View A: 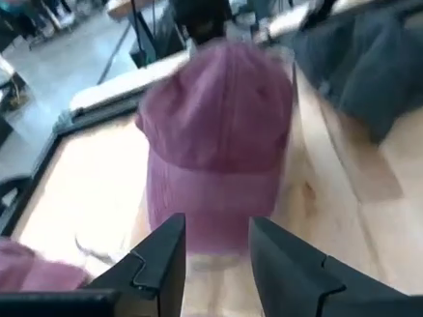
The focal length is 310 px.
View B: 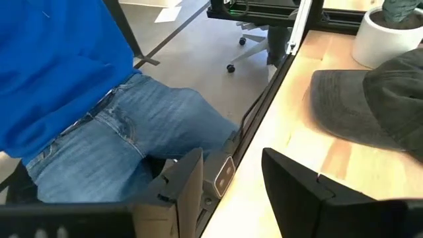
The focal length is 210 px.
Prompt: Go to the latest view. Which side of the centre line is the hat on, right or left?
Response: right

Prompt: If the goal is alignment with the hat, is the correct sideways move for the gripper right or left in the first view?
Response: left

